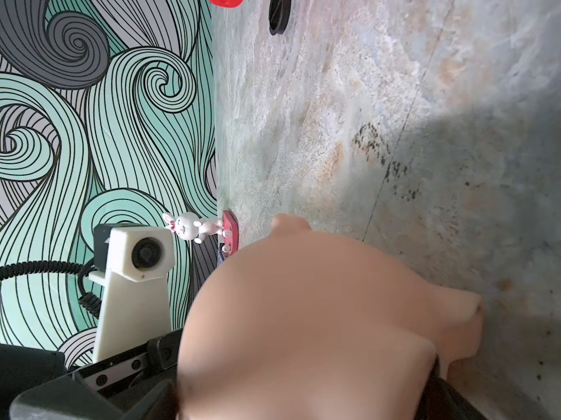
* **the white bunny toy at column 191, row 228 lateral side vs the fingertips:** left
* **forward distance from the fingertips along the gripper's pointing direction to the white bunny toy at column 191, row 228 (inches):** 13.1
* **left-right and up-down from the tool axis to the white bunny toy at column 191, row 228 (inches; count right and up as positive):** (-6.7, -3.6)
